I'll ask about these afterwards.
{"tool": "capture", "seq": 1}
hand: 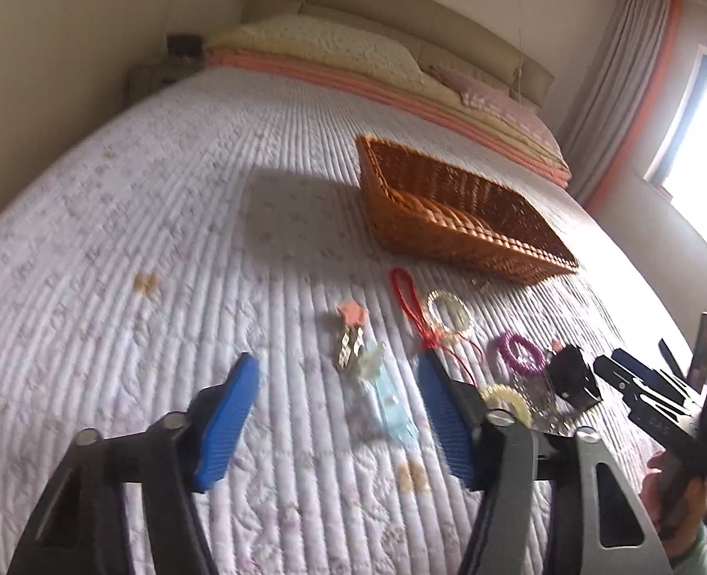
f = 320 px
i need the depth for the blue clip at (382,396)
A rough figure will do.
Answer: I'd say 8 inches.
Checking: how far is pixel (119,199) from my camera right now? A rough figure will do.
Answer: I'd estimate 9 inches.
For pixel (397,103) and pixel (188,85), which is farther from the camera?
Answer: Pixel (397,103), by depth.
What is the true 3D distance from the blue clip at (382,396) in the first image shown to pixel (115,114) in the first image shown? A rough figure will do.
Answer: That's roughly 68 inches.
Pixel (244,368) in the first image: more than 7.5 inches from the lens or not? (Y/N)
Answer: N
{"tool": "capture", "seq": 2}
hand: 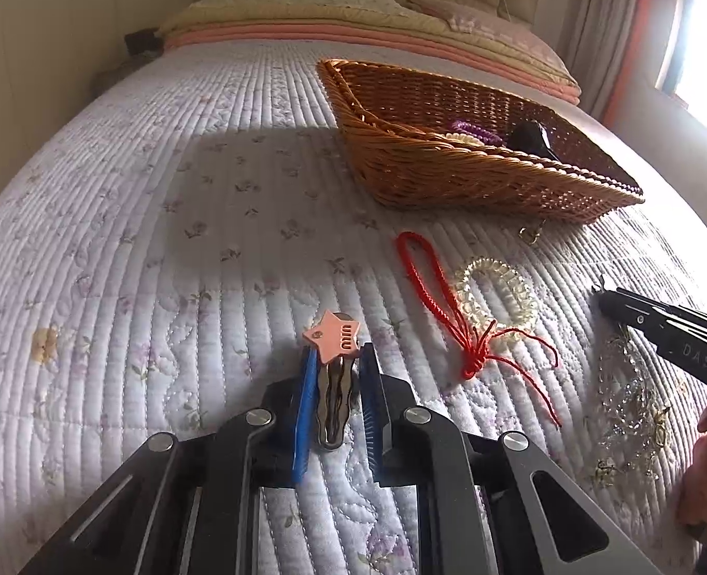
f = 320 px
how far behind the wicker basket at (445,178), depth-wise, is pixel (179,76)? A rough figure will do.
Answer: My estimate is 9 inches.
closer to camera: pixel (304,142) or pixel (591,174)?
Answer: It looks like pixel (591,174) is nearer.
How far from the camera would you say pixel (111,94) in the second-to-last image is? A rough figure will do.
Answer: Estimated at 38 inches.
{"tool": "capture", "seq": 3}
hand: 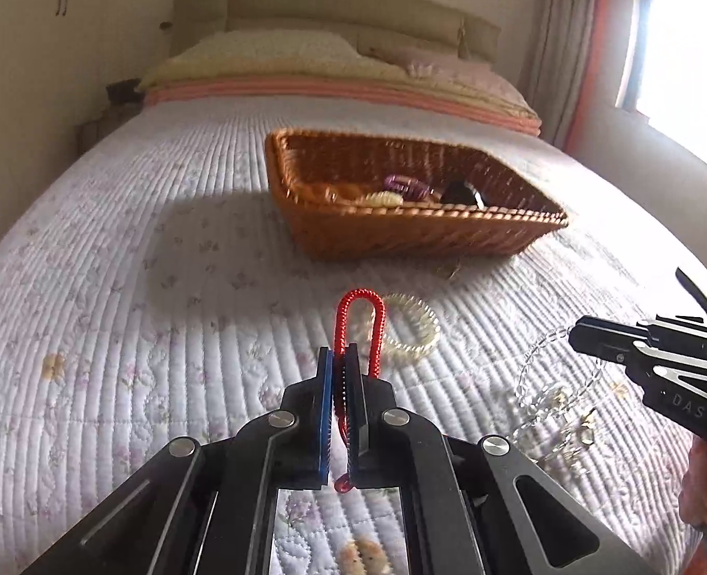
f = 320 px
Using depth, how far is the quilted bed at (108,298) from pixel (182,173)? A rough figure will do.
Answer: 9 inches or so.
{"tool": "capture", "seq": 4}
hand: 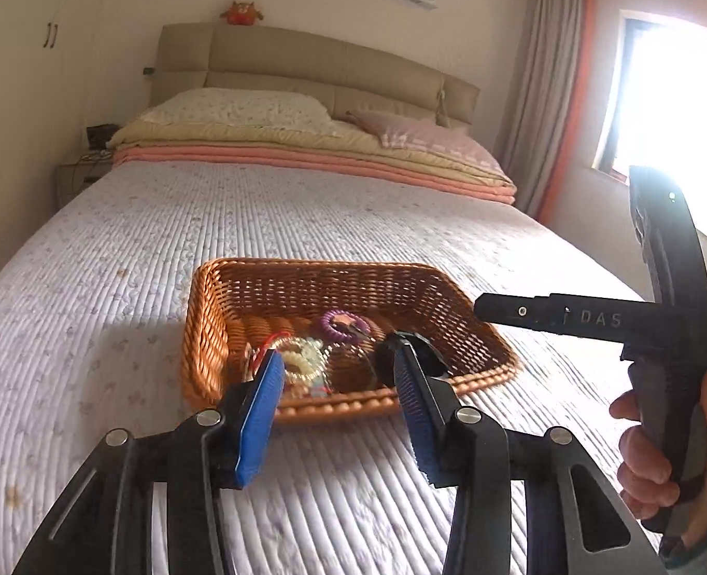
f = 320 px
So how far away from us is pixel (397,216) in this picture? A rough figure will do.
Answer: Its depth is about 31 inches.
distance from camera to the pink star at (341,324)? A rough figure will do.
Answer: I'd say 12 inches.
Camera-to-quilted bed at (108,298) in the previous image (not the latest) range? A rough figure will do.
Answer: 7 inches or so.
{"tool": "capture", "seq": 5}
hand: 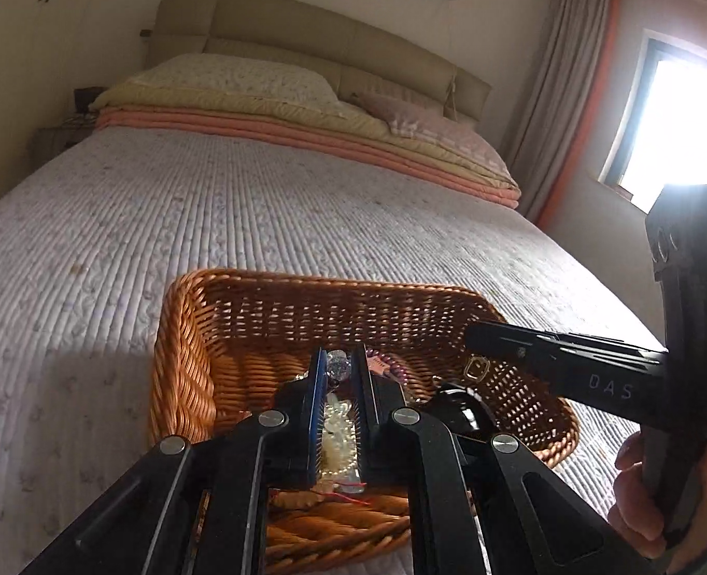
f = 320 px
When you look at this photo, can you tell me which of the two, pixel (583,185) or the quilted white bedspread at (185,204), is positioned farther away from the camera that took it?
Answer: Pixel (583,185) is the farther one.
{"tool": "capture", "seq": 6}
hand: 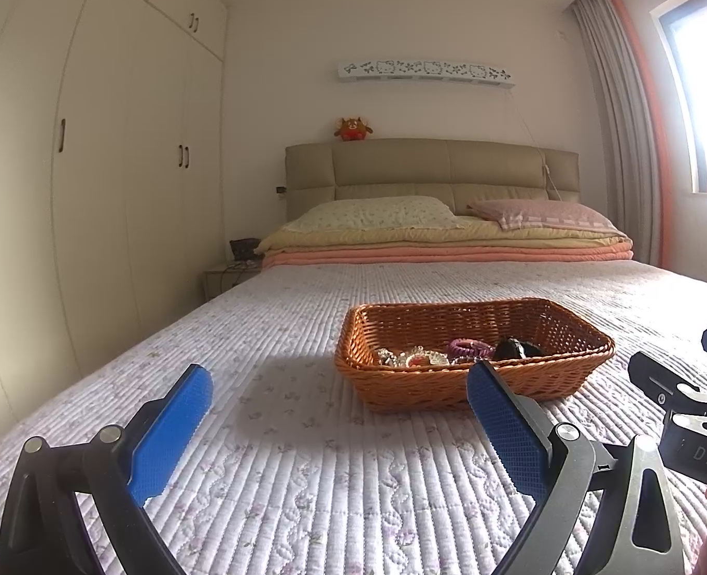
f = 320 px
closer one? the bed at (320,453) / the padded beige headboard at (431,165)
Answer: the bed
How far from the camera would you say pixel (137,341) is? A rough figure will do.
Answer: 46 inches, roughly.
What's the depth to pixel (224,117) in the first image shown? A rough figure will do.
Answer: Around 17 inches.
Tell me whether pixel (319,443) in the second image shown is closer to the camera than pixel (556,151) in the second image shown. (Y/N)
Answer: Y
